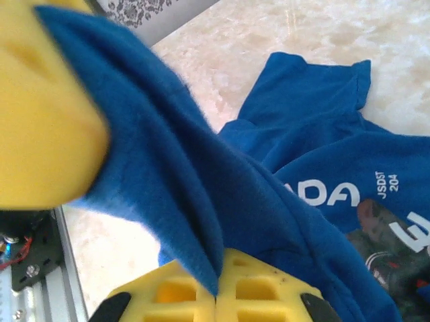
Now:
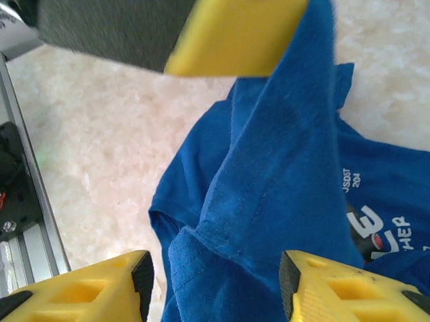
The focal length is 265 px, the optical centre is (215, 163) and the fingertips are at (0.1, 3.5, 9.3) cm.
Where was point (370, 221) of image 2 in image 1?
[422, 231]
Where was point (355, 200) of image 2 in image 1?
[396, 207]
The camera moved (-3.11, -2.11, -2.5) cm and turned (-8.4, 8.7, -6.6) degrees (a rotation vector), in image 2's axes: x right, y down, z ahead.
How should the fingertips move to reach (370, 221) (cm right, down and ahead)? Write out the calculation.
In image 1: (422, 231)
Lens distortion: small
Corrected for the turn = (422, 231) rotated by (8.4, -8.7, 6.6) degrees = (353, 205)
Disparity in x = 353 - 370 = -17 px
Pixels from centre = 353 - 215 = 138 px
Depth = (focal length × move right - pixels from centre × move ahead) / disparity = (265 × (-3.11) - 138 × (-2.5)) / (-17) = (-824.15 - (-345)) / (-17) = -479.15 / (-17) = 28.2 cm
Right of the camera ≈ 16.7 cm
Down from the camera ≈ 6.2 cm
Offset = (right, down, depth) - fingertips = (16.7, 6.2, 28.2) - (0.1, 3.5, 9.3) = (16.6, 2.7, 18.9) cm
If I closed now, would that point be between the fingertips? no
